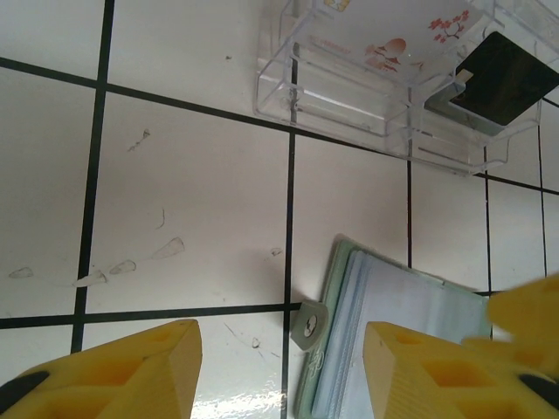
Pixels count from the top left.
Q1. If the camera photo were rotated 180 degrees, which side of the pale credit card at (394,44) would the black credit card at (499,78) appear on: left or right?
A1. left

Q2. Turn the photo upside down with a half-turn. Is the black credit card at (499,78) then to the left or right of the pale credit card at (394,44)?
A2. left

